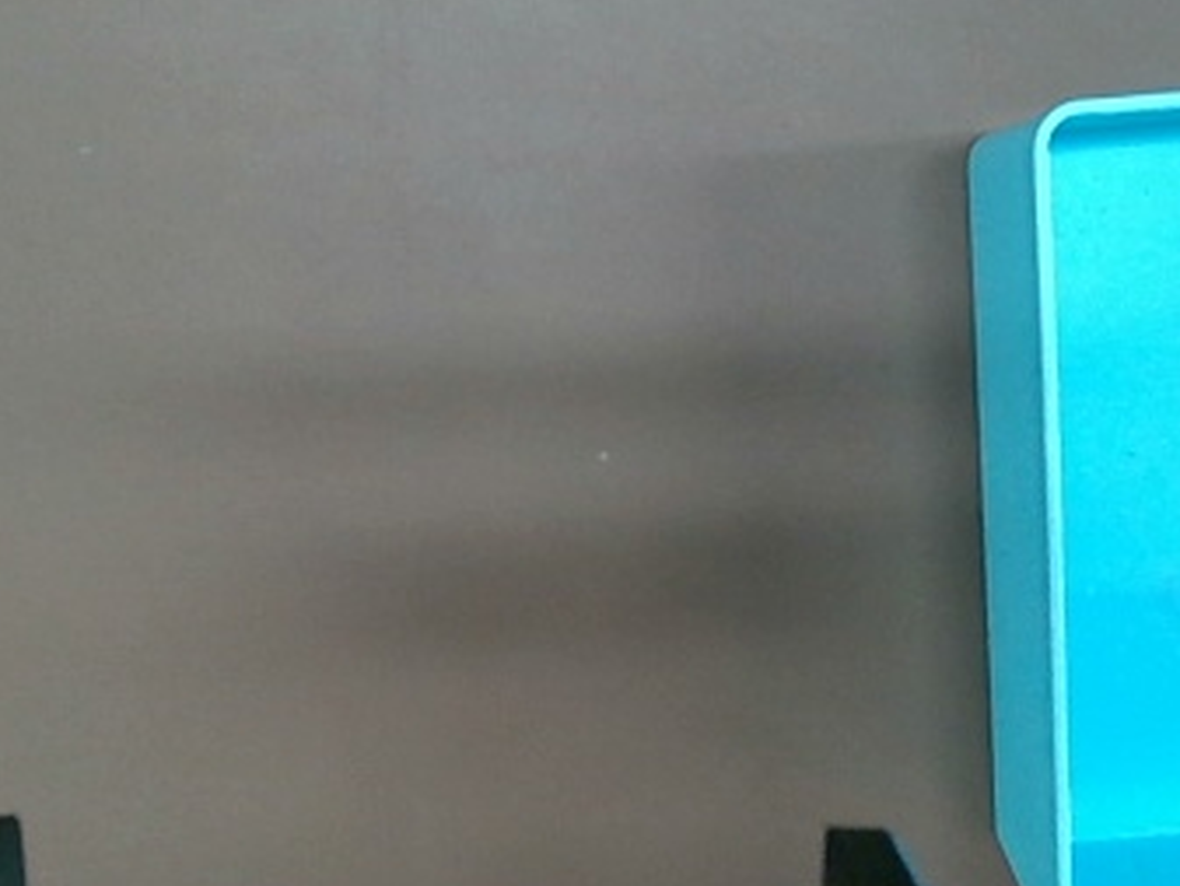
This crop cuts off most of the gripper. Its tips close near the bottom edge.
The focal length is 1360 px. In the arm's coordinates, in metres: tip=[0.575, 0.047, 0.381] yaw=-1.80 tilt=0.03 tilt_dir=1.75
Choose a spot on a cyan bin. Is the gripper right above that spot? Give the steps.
Cyan bin: at (1013, 579)
Where the gripper would land: (515, 396)
Gap right in the image ≈ 0.189 m
Gap up in the image ≈ -0.065 m
Image right, in the arm's axes = (cos(yaw), sin(yaw)) = (cos(-1.80), sin(-1.80)) = (-0.227, -0.974)
Image up, in the arm's axes = (-sin(yaw), cos(yaw)) = (0.974, -0.227)
Move = gap right · image right + gap up · image up = 0.189 · (-0.227, -0.974) + (-0.065) · (0.974, -0.227) = (-0.106, -0.169) m
New position = tip + move = (0.575, 0.047) + (-0.106, -0.169) = (0.469, -0.122) m
Distance to move = √((-0.106)² + (-0.169)²) = 0.199 m
Lined up (within 0.02 m)? 0.199 ≥ 0.02, so no
